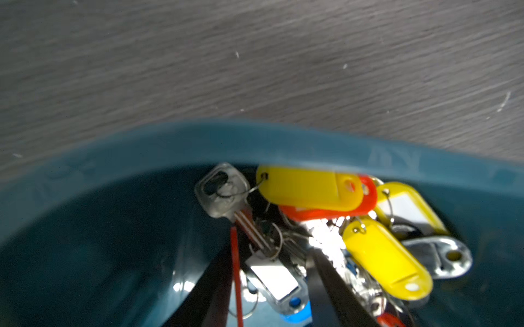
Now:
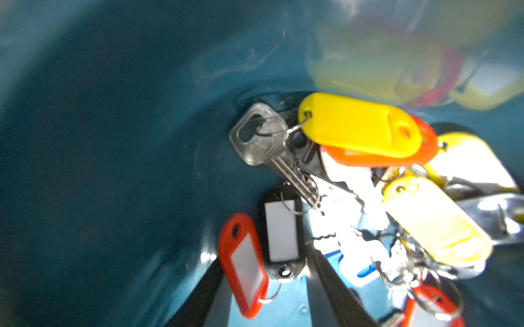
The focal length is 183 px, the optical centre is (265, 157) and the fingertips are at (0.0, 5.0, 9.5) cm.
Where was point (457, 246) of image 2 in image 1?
[405, 280]
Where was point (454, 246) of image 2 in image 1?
[403, 281]
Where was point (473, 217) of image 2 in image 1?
[415, 255]
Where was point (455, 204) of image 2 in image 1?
[400, 243]
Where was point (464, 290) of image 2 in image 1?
[416, 318]
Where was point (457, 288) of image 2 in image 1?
[411, 316]
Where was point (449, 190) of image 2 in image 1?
[395, 230]
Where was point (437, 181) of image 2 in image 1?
[384, 222]
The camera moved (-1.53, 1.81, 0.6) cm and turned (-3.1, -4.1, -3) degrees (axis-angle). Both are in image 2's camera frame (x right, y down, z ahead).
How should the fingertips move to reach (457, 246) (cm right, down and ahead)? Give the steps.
In image 1: (405, 280)
Lens distortion: small
Corrected for the turn = (405, 280) rotated by (3.1, 4.1, 3) degrees = (415, 280)
Disparity in x = 415 - 457 = -42 px
Pixels from centre = 415 - 265 = 150 px
Depth = (focal length * move right - pixels from centre * move ahead) / disparity = (183 * (-1.53) - 150 * 0.6) / (-42) = (-279.99 - 90) / (-42) = -369.99 / (-42) = 8.8 cm
Right of the camera: about 9.3 cm
Down from the camera: about 4.0 cm
Offset = (right, down, depth) - fingertips = (9.3, 4.0, 8.8) - (0.0, 5.0, 9.5) = (9.3, -1.0, -0.7) cm
Between the fingers? no
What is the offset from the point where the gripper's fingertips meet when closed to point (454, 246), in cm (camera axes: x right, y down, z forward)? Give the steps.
In image 1: (403, 281)
Lens distortion: small
Corrected for the turn = (403, 281) rotated by (3.1, 4.1, 3) degrees = (412, 281)
Disparity in x = 412 - 454 = -42 px
Pixels from centre = 412 - 265 = 147 px
Depth = (focal length * move right - pixels from centre * move ahead) / disparity = (183 * (-1.53) - 147 * 0.6) / (-42) = (-279.99 - 88.2) / (-42) = -368.19 / (-42) = 8.8 cm
Right of the camera: about 9.0 cm
Down from the camera: about 4.0 cm
Offset = (right, down, depth) - fingertips = (9.0, 4.0, 8.8) - (0.0, 5.0, 9.5) = (9.0, -1.0, -0.7) cm
Between the fingers? no
